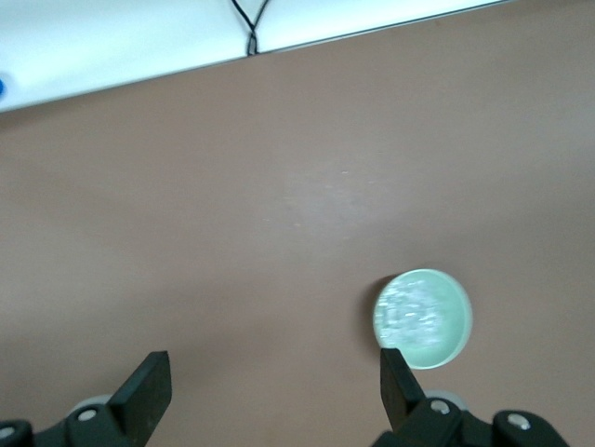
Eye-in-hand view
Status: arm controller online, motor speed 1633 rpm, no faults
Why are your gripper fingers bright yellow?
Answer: They aren't yellow; my gripper fingers are black.
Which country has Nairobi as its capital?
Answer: Nairobi is the capital of Kenya.
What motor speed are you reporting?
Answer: 1633 rpm
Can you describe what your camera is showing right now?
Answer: I see a plain brownish surface with a round, pale green bowl holding some clear, shiny material. My two black gripper fingers show at the bottom of the view. Along the top there is a bright, pale area with a dark cable crossing it.
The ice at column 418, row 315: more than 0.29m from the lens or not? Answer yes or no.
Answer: yes
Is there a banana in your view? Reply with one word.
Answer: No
